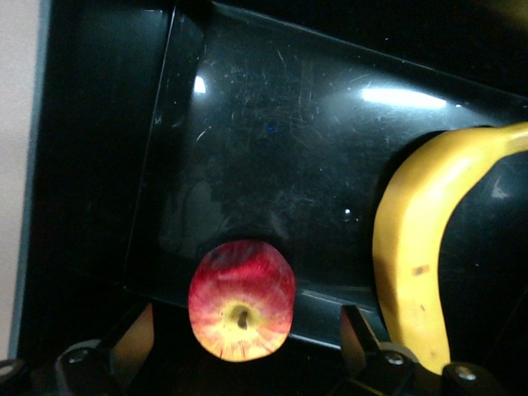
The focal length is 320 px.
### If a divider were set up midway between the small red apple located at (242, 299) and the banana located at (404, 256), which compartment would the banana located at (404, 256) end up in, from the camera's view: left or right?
Right.

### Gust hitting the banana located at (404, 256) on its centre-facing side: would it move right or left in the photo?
Right.

